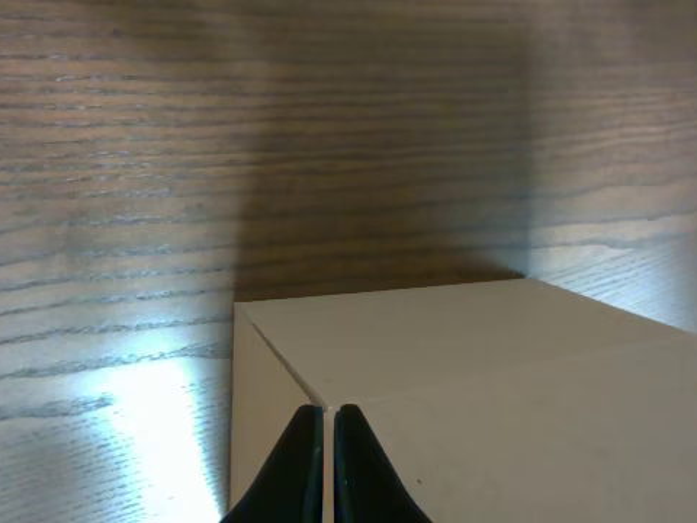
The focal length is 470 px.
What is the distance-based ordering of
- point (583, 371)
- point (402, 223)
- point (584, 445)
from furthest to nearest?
point (402, 223), point (583, 371), point (584, 445)

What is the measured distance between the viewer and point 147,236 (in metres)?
0.188

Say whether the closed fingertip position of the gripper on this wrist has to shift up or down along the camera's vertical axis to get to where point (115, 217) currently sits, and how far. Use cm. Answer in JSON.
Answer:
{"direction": "up", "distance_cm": 5.1}

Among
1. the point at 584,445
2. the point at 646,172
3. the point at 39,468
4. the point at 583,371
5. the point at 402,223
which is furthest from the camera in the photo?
the point at 646,172

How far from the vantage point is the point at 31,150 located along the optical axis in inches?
6.39

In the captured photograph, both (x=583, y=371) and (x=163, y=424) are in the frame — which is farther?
(x=163, y=424)

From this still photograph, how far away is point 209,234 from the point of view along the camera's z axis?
7.91 inches

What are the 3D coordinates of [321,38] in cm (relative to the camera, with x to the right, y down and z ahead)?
(-1.2, -9.6, 20.3)

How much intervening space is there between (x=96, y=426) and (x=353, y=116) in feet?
0.587

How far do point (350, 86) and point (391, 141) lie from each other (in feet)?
0.111

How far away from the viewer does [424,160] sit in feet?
0.803

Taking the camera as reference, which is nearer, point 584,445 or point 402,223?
point 584,445

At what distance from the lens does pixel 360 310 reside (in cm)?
21.5

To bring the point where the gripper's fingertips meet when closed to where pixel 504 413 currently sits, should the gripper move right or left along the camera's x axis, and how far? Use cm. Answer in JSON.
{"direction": "right", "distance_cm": 5.0}

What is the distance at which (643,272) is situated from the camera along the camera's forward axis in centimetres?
37.0

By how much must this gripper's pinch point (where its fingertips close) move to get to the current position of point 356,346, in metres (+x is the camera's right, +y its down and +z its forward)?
(0.008, -0.003, 0.076)

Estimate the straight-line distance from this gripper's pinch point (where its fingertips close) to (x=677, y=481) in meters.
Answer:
0.092

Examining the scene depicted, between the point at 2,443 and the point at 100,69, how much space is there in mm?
152

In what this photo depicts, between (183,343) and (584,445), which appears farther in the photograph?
(183,343)

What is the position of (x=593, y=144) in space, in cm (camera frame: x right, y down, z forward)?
(15.4, -7.4, 30.4)

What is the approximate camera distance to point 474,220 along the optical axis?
0.891 feet

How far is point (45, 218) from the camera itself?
0.557ft

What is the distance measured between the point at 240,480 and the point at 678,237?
37.0 centimetres

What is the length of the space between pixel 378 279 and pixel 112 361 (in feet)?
0.433

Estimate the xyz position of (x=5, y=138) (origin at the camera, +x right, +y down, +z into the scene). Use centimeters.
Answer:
(-12.0, -4.3, 15.8)

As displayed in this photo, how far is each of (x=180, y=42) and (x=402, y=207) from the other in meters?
0.128

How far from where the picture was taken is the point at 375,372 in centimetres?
15.2
